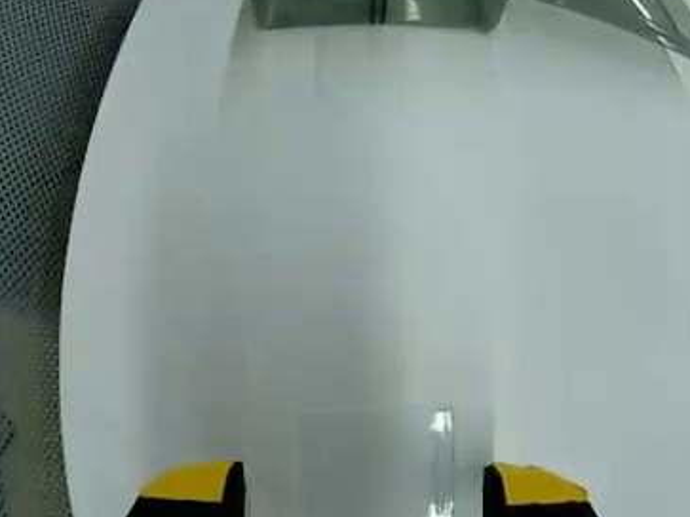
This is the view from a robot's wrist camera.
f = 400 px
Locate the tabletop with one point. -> x=327, y=261
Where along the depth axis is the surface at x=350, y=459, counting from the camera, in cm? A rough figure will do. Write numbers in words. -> Twelve centimetres.
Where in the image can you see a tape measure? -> Not in the image.
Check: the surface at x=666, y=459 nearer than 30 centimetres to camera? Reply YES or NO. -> YES.
